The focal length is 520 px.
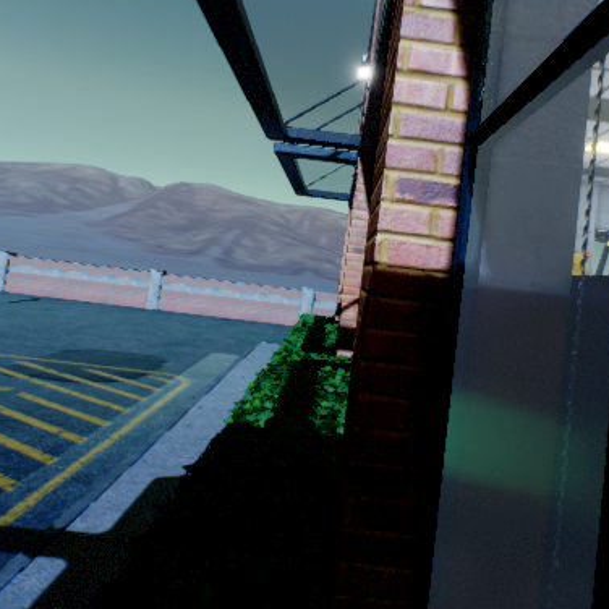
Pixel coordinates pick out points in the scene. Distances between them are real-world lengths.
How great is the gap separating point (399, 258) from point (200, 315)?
64.4ft

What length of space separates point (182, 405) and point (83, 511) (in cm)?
372

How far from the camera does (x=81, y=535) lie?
4326 millimetres

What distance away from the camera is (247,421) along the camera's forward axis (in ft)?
12.5

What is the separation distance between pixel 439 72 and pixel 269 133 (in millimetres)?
5006

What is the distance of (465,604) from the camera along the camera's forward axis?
185 centimetres

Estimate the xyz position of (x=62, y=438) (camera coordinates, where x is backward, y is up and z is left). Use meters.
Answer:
(-6.61, -1.52, 2.81)

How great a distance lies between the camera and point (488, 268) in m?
1.77

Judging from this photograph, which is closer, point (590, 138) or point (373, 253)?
point (373, 253)

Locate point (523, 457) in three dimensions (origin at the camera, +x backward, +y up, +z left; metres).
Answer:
(-1.81, -0.52, -0.77)

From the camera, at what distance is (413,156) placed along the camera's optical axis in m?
1.76

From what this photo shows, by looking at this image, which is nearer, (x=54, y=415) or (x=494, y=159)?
(x=494, y=159)

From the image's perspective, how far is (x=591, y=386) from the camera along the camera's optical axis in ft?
5.16

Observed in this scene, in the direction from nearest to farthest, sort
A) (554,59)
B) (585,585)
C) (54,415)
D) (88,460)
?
1. (554,59)
2. (585,585)
3. (88,460)
4. (54,415)

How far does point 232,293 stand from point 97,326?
21.1 ft

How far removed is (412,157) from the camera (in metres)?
1.76

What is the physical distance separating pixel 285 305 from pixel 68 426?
46.1 feet

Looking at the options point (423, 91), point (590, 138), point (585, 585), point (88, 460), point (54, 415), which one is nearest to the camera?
point (585, 585)

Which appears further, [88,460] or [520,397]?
[88,460]

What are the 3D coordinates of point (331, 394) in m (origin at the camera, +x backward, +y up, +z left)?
(-4.79, -0.78, -0.27)

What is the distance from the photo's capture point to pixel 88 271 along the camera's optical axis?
21172mm

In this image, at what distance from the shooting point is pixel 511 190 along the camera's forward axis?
174cm

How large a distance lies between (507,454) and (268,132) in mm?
5440
